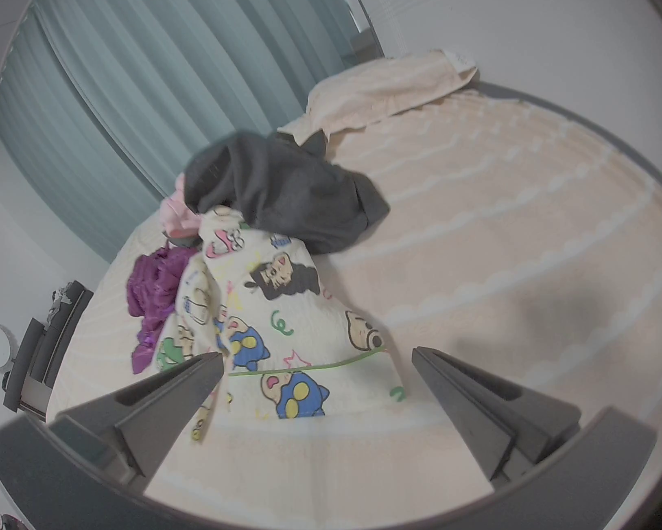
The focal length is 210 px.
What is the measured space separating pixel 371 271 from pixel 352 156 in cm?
26.6

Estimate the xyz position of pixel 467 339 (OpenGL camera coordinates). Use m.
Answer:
(0.101, -0.055, -0.138)

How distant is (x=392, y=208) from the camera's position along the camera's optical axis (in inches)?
9.84

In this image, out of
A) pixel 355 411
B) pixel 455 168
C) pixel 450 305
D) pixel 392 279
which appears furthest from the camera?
pixel 455 168

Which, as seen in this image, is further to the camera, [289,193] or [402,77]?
[402,77]

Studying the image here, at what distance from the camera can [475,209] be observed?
0.648 ft

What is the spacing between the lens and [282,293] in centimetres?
17.7

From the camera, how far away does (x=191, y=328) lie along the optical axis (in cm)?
19.5

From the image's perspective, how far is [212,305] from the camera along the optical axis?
0.19 metres

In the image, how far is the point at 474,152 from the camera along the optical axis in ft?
0.80

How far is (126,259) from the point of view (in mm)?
741

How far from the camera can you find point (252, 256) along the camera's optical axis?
0.20 metres

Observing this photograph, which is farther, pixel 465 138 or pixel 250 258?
pixel 465 138

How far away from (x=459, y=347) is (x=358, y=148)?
1.235ft

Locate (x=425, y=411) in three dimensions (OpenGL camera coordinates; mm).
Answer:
(65, -98, -121)

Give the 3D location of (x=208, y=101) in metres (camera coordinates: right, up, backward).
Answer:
(-0.704, 0.954, -0.897)

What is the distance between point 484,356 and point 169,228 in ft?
1.17

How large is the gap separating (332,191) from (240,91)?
4.082ft

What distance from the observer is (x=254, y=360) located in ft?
0.55

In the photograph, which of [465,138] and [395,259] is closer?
[395,259]

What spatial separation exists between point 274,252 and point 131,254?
105.7 cm

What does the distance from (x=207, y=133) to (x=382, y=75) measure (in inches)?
46.57

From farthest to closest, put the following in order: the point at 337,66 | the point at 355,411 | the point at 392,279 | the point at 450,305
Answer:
the point at 337,66
the point at 392,279
the point at 450,305
the point at 355,411
